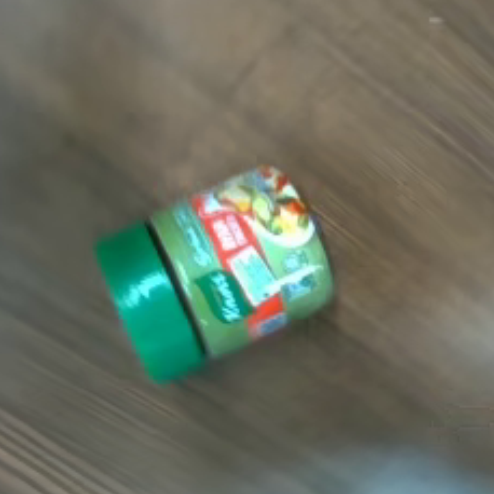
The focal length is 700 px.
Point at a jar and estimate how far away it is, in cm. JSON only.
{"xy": [216, 270], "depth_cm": 26.5}
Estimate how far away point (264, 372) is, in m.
0.346
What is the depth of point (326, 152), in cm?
34.1
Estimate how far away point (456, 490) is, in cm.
38.4
